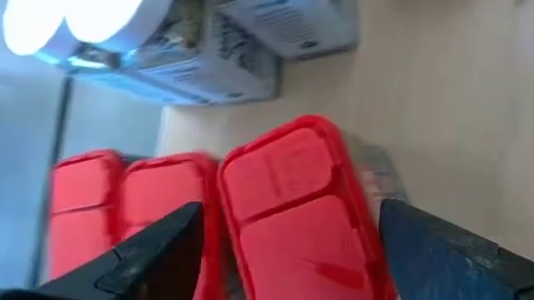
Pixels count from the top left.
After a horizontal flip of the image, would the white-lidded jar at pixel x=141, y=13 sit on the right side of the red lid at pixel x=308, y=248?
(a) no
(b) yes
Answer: b
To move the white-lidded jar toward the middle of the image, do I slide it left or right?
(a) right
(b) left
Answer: a
